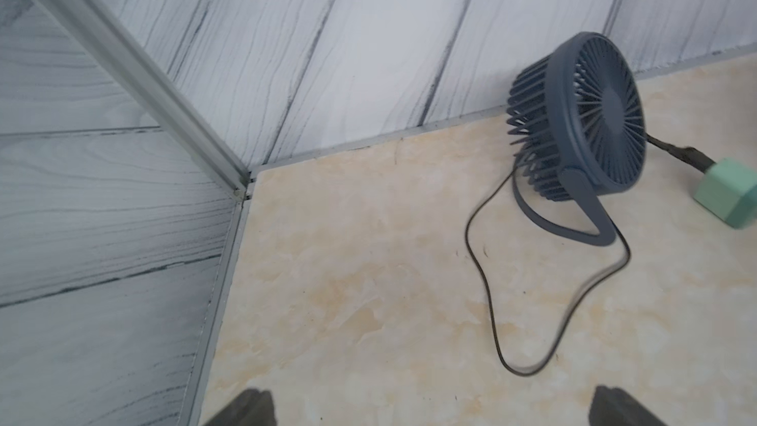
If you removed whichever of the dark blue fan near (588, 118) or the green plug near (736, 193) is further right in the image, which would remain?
the dark blue fan
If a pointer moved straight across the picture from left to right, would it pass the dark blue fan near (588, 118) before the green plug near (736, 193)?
yes
